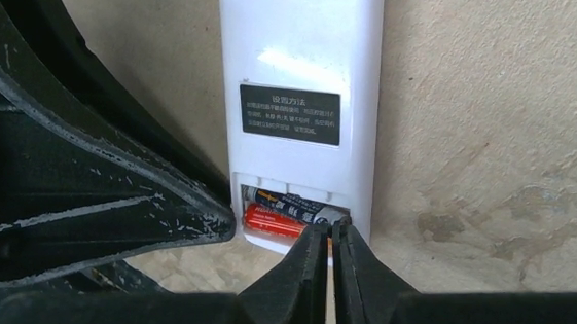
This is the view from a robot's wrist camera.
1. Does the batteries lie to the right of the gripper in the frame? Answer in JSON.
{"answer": false}
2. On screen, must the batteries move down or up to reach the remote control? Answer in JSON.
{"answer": "up"}
